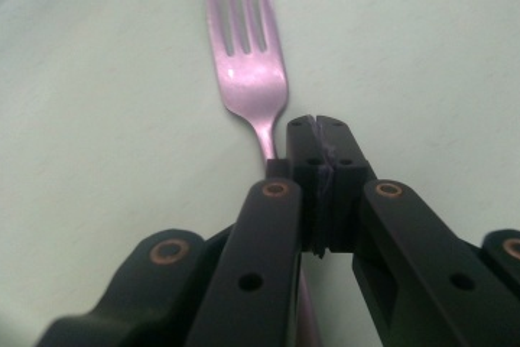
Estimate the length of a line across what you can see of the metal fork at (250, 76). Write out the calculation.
Physical size ≈ 2.5 cm
Edge pixels: (219, 83), (285, 70)
Size in the image = sqrt((285 - 219)^2 + (83 - 70)^2) = 67 px
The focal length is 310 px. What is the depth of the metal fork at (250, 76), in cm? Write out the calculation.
Depth = focal length * physical size / size in the image = 310 * 2.5 / 67 = 11.6 cm
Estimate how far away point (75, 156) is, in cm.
10.6
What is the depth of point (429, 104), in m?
0.125
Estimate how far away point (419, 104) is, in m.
0.124
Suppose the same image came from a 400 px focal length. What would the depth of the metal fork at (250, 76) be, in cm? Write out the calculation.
Depth = focal length * physical size / size in the image = 400 * 2.5 / 67 = 14.9 cm
